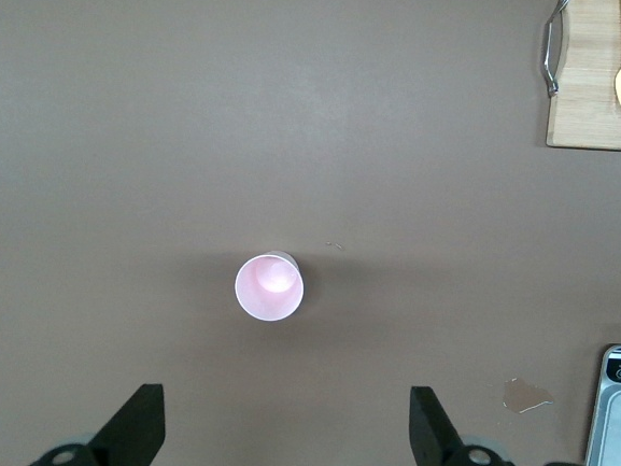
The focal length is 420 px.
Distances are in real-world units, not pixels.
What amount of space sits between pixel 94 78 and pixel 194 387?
1.390 ft

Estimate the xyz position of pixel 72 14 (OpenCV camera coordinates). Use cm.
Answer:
(-28.9, -26.5, 50.9)

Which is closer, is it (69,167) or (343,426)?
(69,167)

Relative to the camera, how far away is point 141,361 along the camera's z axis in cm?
56.8

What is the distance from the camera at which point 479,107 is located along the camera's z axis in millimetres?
516

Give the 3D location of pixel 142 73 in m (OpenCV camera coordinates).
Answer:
(-0.207, -0.197, 0.517)

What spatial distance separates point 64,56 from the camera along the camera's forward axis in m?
0.52

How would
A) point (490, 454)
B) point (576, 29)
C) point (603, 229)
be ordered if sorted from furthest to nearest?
point (603, 229), point (576, 29), point (490, 454)

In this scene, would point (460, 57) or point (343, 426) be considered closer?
point (460, 57)

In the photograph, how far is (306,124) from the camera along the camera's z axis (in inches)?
20.58

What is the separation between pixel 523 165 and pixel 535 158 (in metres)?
0.02

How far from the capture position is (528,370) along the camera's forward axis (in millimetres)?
563

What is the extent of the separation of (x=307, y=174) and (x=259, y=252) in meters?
0.12

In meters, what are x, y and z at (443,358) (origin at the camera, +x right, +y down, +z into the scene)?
(0.182, 0.172, 0.562)

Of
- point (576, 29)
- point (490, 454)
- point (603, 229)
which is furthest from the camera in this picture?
point (603, 229)

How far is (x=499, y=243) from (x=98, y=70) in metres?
0.55

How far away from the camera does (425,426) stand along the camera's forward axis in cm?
12.5

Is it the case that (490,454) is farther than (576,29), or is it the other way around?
(576,29)

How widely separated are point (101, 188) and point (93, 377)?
0.26 meters

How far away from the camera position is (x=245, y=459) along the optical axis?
0.59m

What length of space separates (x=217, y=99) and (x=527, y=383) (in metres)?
0.56

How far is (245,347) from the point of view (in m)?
0.56

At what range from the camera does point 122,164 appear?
533mm
